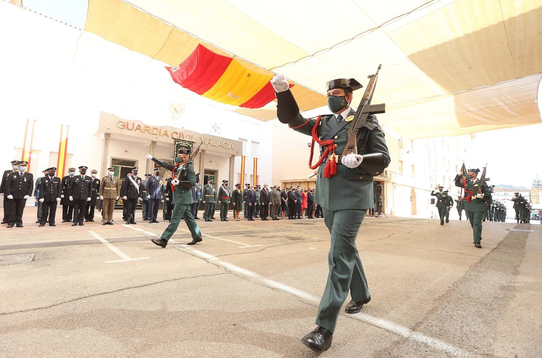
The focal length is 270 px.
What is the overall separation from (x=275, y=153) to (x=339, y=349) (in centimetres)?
2820

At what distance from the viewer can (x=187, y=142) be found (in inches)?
741

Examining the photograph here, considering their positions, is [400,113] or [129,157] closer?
[400,113]

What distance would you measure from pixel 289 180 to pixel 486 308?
25499mm

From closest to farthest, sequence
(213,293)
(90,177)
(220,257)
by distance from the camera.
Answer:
(213,293) < (220,257) < (90,177)

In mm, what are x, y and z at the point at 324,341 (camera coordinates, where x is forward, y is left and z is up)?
(1659, -334, -1009)

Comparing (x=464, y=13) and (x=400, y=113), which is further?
(x=400, y=113)

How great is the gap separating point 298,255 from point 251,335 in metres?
2.86

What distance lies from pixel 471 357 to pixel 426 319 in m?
0.54

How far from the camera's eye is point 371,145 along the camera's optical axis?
2059 millimetres

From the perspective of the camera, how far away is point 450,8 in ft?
18.9

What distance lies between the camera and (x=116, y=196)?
9117 millimetres

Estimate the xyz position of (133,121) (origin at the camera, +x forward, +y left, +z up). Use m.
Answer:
(16.53, 8.48, 3.59)

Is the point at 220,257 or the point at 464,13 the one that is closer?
the point at 220,257

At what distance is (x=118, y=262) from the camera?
376 cm

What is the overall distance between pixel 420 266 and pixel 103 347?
4.05 m

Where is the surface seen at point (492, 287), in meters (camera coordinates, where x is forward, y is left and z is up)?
(3.06, -2.53, -1.24)

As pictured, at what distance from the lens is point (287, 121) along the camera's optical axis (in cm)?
214

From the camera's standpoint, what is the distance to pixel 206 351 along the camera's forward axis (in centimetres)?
165

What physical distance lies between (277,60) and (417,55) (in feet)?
13.3

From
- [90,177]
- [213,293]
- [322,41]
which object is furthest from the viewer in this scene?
[90,177]

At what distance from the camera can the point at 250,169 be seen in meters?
24.3

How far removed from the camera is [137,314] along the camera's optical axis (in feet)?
7.04
